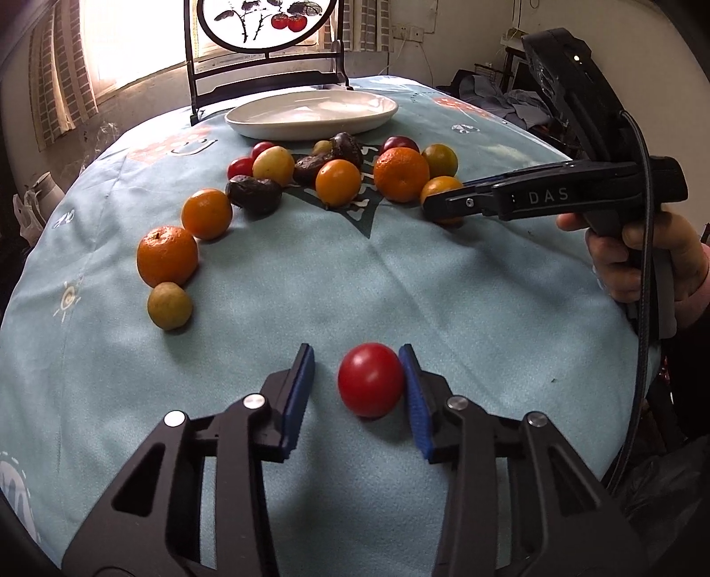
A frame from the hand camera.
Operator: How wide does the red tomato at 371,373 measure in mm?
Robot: 26 millimetres
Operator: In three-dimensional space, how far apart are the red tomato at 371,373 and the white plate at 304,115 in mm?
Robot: 425 millimetres
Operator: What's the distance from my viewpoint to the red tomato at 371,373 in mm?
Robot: 97 millimetres
